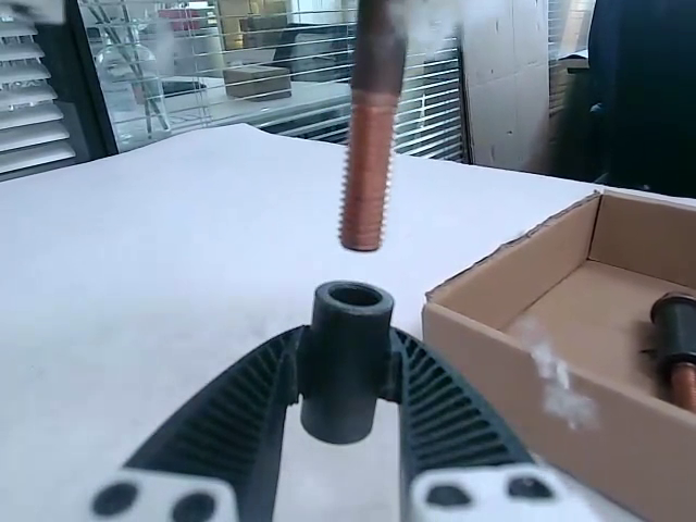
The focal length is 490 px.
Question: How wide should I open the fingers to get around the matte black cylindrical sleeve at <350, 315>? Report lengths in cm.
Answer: About 2.2cm

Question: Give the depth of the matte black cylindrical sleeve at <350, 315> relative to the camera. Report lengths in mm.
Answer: About 109mm

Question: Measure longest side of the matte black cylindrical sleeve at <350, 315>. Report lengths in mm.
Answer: About 39mm

